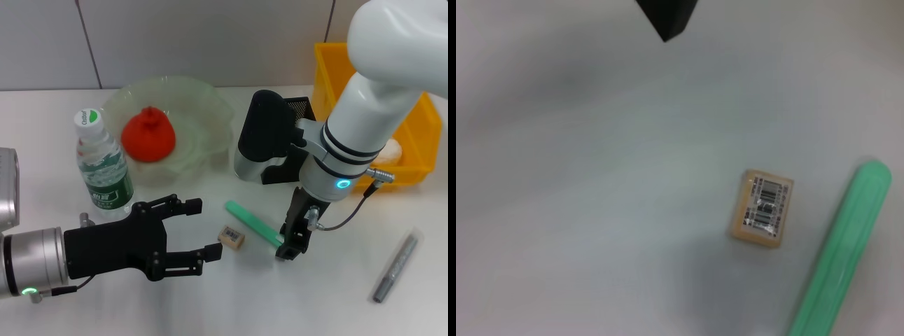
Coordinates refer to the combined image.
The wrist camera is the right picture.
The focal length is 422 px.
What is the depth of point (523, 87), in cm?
21.3
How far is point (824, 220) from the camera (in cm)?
19.9
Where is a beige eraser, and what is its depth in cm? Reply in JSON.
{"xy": [762, 214], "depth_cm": 18.9}
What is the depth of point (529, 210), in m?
0.201
